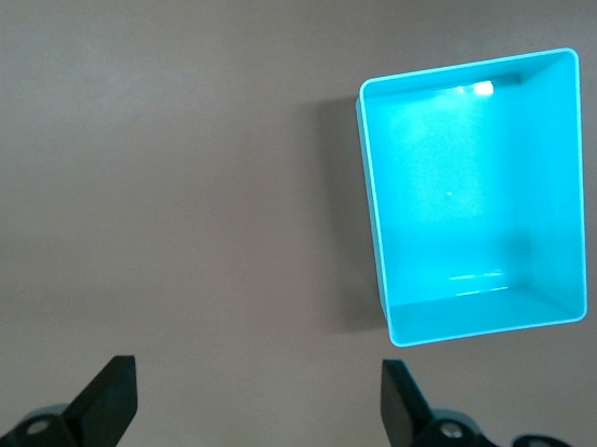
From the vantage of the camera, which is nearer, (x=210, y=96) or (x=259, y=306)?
(x=210, y=96)

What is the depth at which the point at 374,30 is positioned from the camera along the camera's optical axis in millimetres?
543

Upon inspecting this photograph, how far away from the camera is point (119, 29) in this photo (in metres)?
0.537

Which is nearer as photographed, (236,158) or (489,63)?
(489,63)

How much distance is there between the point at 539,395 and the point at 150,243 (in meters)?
0.624

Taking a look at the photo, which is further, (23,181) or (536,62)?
(23,181)

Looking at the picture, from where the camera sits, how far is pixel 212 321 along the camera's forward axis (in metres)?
0.615

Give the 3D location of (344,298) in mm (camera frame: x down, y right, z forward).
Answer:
(109, 66, 612)

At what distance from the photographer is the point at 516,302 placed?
566 mm

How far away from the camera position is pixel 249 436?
651mm

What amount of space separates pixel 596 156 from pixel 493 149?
0.475 ft

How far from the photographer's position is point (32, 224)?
58.4 centimetres

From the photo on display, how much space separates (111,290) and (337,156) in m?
0.379

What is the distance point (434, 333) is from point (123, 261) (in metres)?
0.434

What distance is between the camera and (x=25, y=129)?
1.835 feet

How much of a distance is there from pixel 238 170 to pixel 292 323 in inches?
9.30

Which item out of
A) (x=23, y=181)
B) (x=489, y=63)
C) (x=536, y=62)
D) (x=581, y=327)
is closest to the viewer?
(x=489, y=63)

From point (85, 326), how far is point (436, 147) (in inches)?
22.30

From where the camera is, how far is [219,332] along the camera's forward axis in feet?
2.028

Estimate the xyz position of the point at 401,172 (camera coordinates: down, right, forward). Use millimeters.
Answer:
(-71, 141, 576)

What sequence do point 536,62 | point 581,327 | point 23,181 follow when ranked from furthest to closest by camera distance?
point 581,327 > point 23,181 > point 536,62

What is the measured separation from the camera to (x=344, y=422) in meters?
0.649

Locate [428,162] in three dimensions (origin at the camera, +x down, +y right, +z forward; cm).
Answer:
(-8.4, 17.8, 57.4)
